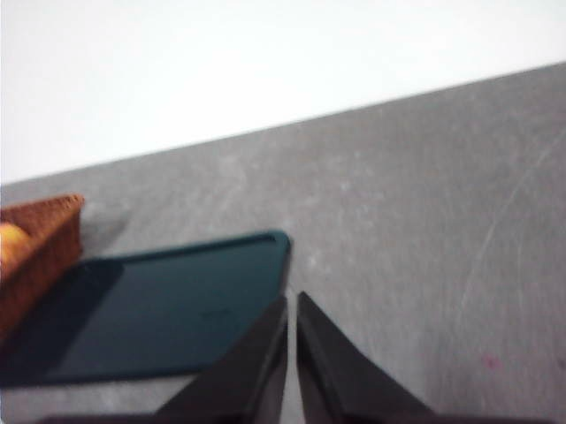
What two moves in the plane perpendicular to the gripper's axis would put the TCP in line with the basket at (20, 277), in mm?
Left by 269mm, then down by 134mm.
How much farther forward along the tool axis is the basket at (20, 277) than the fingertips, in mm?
244mm.
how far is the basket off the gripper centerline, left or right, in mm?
Left by 269mm.
